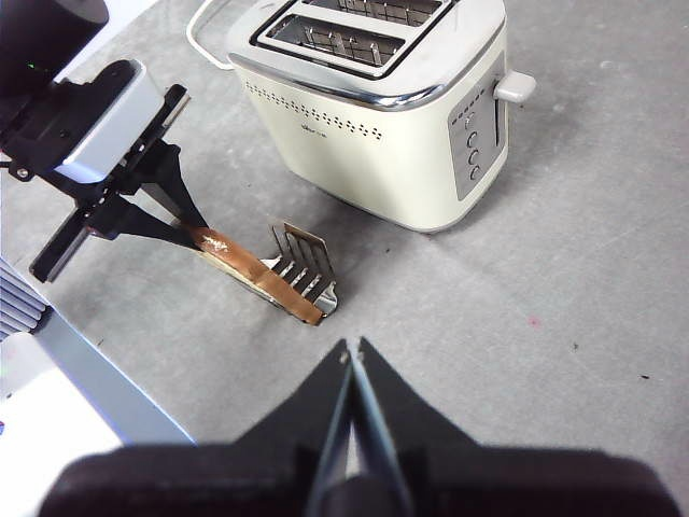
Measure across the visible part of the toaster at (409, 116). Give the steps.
Real span ≈ 24.5 cm
Edge pixels: (259, 116), (508, 116)
Span in the image = 508 − 259 = 249 px
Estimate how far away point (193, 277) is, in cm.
54.9
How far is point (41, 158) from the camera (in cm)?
26.6
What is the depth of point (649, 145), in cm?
48.9
